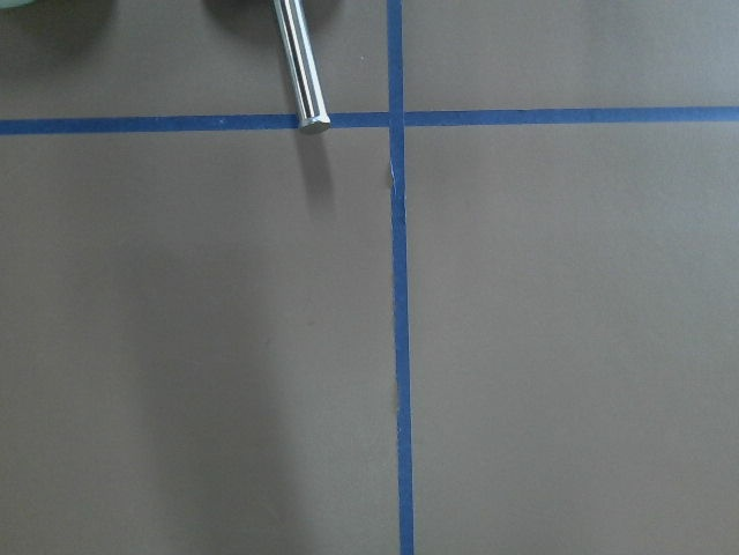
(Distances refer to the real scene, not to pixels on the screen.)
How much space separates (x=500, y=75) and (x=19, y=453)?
419mm

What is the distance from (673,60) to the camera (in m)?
0.37

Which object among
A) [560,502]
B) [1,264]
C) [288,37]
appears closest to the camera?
[288,37]

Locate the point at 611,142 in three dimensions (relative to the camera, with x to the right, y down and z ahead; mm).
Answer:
(168, -93, 373)

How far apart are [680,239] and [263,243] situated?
29.4 centimetres

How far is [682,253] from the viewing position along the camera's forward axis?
0.38m

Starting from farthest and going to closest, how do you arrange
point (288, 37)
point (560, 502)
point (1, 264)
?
point (560, 502) → point (1, 264) → point (288, 37)

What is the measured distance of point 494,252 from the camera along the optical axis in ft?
1.22

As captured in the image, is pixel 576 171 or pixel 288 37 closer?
pixel 288 37

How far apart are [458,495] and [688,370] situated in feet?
0.62

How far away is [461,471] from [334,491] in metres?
0.09

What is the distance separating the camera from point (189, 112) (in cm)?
35.8

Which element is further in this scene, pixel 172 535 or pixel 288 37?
pixel 172 535

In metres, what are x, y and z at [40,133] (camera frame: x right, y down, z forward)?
(-0.219, -0.094, 0.353)

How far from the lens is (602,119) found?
372mm

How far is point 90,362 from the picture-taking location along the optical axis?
363 mm

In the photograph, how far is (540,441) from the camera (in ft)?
1.25

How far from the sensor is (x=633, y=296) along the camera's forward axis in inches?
14.95

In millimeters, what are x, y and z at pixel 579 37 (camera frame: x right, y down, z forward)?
(144, -165, 369)

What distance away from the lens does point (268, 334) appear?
36.8 centimetres

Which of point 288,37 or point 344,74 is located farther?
point 344,74

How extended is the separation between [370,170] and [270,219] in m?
0.08

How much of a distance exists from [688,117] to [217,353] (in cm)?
36.8
